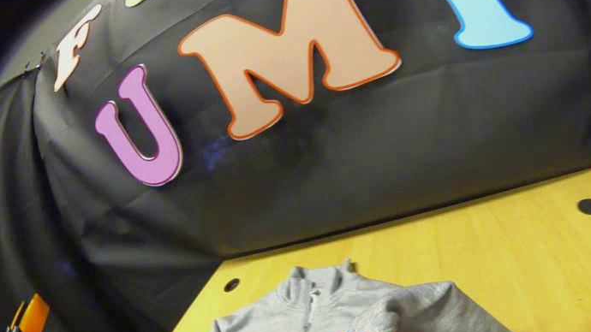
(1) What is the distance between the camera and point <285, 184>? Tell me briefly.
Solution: From where the picture was taken, point <285, 184> is about 60 cm away.
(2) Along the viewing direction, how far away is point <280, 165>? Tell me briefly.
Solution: Point <280, 165> sits 59 cm from the camera.
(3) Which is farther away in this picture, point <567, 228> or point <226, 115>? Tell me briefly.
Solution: Of point <567, 228> and point <226, 115>, the one sitting further away is point <226, 115>.
